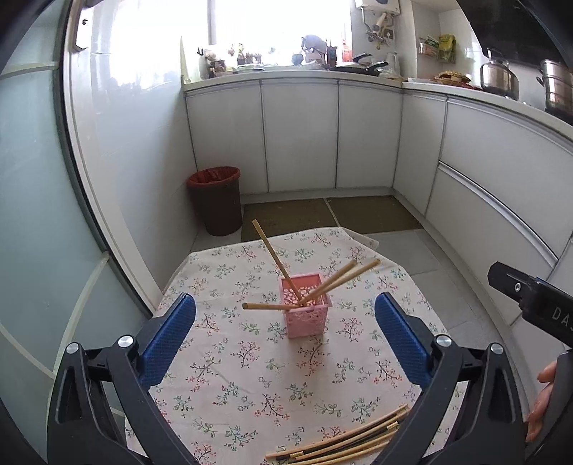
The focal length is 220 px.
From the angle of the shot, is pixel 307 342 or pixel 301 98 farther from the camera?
pixel 301 98

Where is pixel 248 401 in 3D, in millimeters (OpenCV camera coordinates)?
(-62, 271, 279)

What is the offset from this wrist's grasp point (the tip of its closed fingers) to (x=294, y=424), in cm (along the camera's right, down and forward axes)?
(1.2, 25.8, 11.6)

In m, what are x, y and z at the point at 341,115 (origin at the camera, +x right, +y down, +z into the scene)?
(0.294, -0.638, 1.040)

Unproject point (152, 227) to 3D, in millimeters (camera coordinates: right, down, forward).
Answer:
(-464, -24, 667)

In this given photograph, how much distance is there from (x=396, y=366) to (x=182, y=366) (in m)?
0.39

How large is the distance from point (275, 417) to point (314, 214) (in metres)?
1.06

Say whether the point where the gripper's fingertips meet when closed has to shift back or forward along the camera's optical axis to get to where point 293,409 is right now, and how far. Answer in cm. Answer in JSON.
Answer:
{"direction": "forward", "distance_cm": 13.7}

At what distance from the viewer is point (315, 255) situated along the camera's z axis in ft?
1.82

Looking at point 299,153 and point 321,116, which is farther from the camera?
point 299,153

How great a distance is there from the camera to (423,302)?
41.3 cm

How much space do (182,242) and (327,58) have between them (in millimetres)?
1566

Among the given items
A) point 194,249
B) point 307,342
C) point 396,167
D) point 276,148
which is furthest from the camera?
point 396,167

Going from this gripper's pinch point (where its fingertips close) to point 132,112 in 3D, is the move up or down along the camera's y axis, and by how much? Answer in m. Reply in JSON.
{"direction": "up", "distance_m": 0.422}

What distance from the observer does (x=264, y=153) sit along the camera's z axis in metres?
1.14

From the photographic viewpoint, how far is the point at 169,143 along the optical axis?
789 mm

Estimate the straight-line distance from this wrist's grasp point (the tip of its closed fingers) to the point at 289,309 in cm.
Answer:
20.7

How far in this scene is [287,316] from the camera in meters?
0.33

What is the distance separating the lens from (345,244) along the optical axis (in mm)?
579

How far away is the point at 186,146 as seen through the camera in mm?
980

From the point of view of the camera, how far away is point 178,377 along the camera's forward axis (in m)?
0.30

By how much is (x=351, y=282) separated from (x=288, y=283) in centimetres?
18.6

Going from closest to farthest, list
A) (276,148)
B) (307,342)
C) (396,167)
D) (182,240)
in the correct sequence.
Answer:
(307,342)
(182,240)
(276,148)
(396,167)

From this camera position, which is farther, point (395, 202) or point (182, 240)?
point (395, 202)

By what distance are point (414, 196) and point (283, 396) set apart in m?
1.18

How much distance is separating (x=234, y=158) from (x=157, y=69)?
0.65 metres

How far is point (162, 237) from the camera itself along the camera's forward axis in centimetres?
73.4
